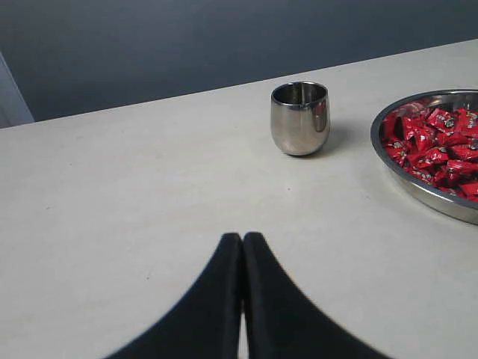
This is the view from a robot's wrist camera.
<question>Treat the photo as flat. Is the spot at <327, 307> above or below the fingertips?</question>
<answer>below</answer>
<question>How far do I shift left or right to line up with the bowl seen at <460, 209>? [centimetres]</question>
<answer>right by 20.4 cm</answer>
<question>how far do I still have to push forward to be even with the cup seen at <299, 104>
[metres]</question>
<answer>0.380 m</answer>
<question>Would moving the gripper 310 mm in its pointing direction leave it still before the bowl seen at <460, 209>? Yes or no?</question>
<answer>no</answer>
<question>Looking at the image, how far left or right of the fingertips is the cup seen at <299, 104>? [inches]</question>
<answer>right by 3.2 in</answer>
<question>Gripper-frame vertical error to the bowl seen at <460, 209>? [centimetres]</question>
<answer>down by 8.9 cm</answer>
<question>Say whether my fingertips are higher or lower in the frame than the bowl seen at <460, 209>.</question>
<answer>lower</answer>
